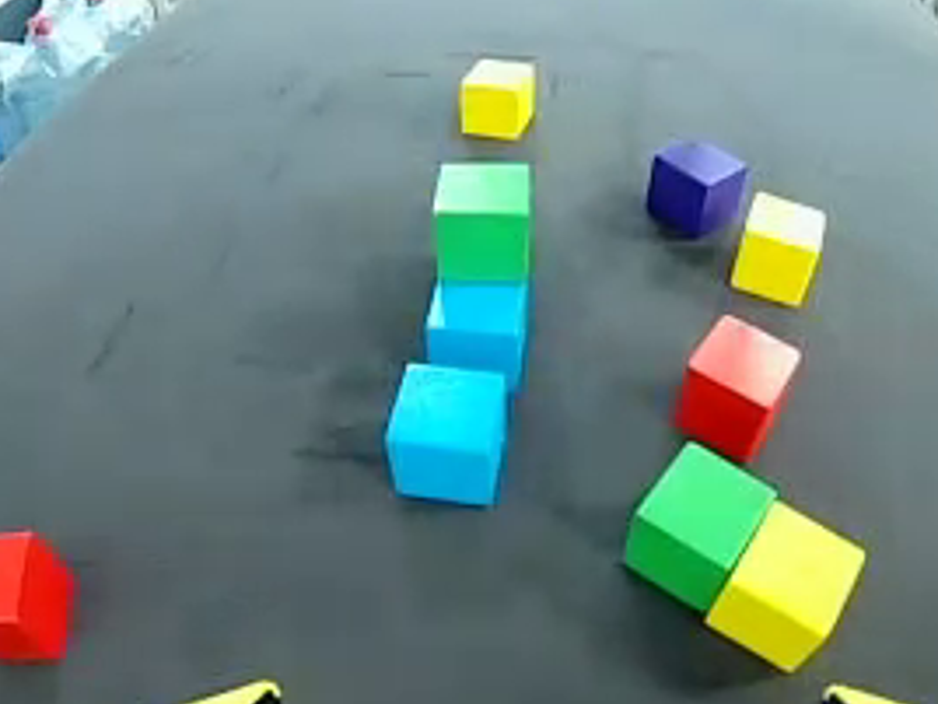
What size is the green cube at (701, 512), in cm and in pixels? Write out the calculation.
Actual size ≈ 4.1 cm
Opposite edges: (658, 586), (731, 463)
Size in pixels = √((731 − 658)² + (586 − 463)²) = 143 px
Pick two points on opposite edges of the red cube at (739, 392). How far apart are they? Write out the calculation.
Actual size ≈ 3.2 cm
Opposite edges: (687, 366), (778, 411)
Size in pixels = √((778 − 687)² + (411 − 366)²) = 102 px
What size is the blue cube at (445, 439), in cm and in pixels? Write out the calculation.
Actual size ≈ 3.9 cm
Opposite edges: (438, 497), (454, 369)
Size in pixels = √((454 − 438)² + (497 − 369)²) = 129 px
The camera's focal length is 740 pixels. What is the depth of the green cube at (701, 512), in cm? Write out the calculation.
Depth = focal length × actual size ÷ size in pixels = 740 × 4.1 ÷ 143 = 21.2 cm
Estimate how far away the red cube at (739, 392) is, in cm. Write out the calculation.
Depth = focal length × actual size ÷ size in pixels = 740 × 3.2 ÷ 102 = 23.2 cm
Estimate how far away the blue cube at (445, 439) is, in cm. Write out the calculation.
Depth = focal length × actual size ÷ size in pixels = 740 × 3.9 ÷ 129 = 22.4 cm
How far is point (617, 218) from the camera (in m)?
0.320
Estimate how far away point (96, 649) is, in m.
0.188
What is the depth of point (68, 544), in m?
0.208
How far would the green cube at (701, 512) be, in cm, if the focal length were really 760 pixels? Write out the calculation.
Depth = focal length × actual size ÷ size in pixels = 760 × 4.1 ÷ 143 = 21.8 cm
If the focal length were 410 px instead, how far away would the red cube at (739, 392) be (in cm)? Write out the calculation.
Depth = focal length × actual size ÷ size in pixels = 410 × 3.2 ÷ 102 = 12.9 cm
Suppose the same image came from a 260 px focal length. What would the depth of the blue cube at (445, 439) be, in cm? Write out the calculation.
Depth = focal length × actual size ÷ size in pixels = 260 × 3.9 ÷ 129 = 7.9 cm
